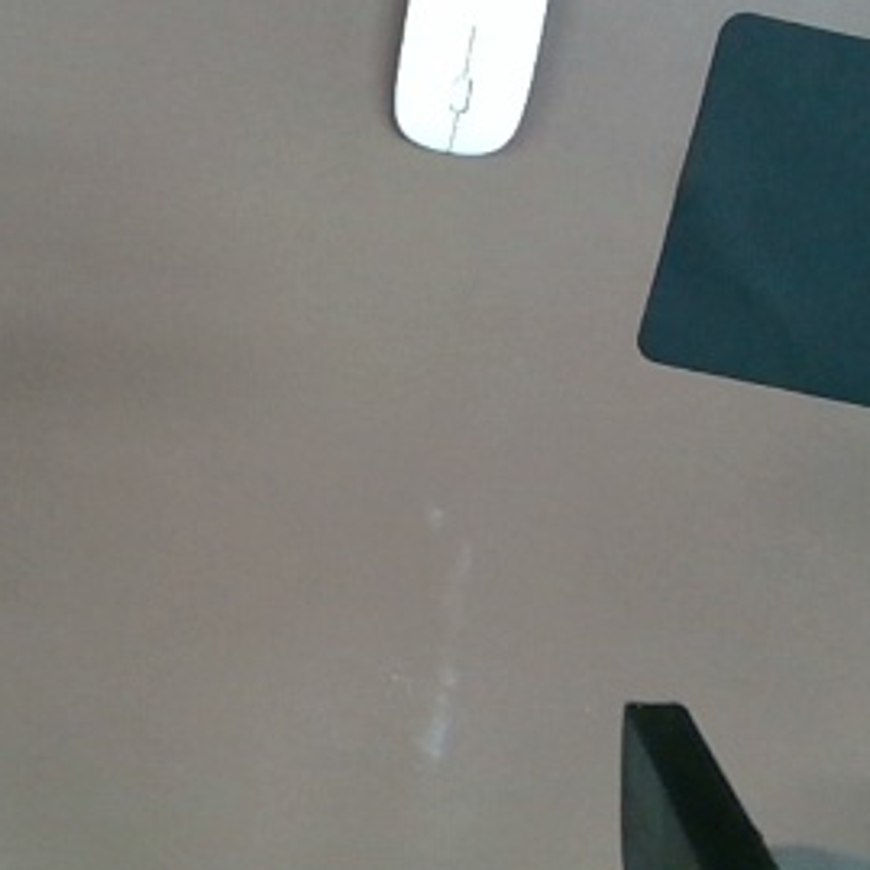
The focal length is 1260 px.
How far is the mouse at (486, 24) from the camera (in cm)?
54.0
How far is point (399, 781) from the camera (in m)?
0.633
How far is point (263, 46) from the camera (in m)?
0.556
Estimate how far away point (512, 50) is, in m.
0.541
